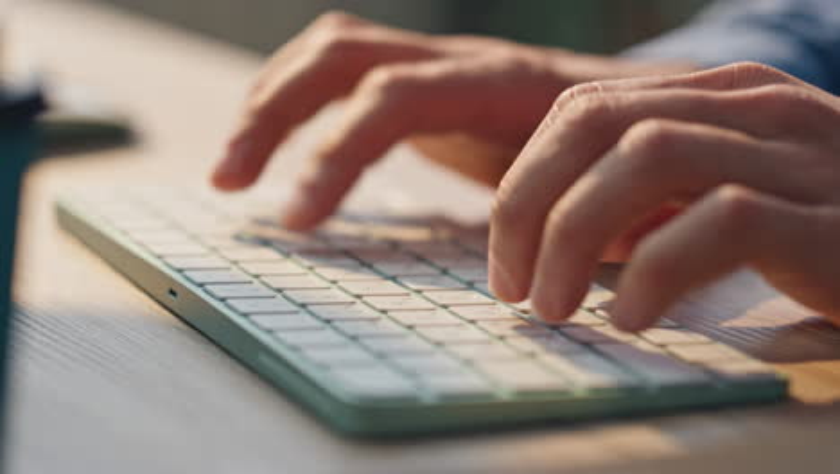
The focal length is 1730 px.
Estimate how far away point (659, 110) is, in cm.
50.3
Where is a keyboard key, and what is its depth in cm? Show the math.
Location: (654, 365)
Edges: (598, 347), (706, 379)
Apparent size = sqrt((706 - 598)^2 + (379 - 347)^2) = 113 px
True size ≈ 3.0 cm
Depth = focal length * true size / apparent size = 1730 * 3.0 / 113 = 45.9 cm
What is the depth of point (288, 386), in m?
0.45
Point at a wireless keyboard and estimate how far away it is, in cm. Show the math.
Location: (397, 318)
Edges: (63, 227), (785, 394)
Apparent size = sqrt((785 - 63)^2 + (394 - 227)^2) = 741 px
True size ≈ 20.6 cm
Depth = focal length * true size / apparent size = 1730 * 20.6 / 741 = 48.1 cm
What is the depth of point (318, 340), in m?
0.46
